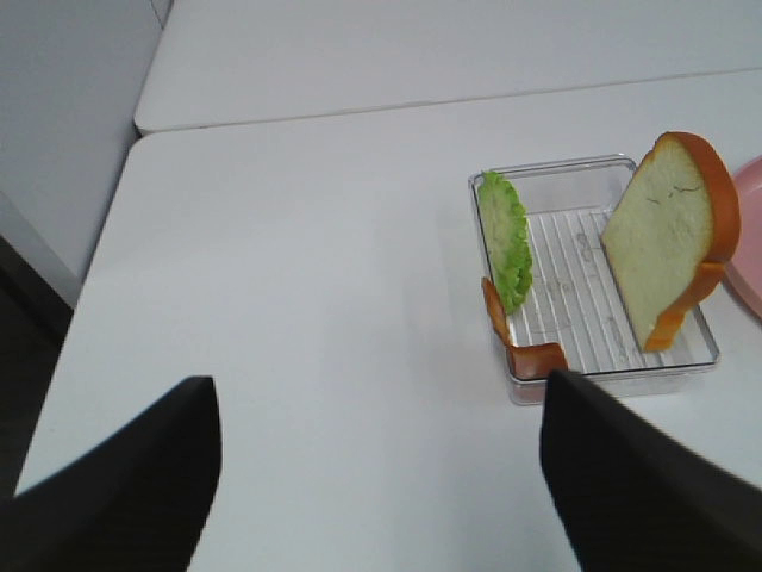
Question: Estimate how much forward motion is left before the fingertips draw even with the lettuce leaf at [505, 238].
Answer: Approx. 30.0 centimetres

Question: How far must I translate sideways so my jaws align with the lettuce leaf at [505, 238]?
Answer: 9.6 centimetres right

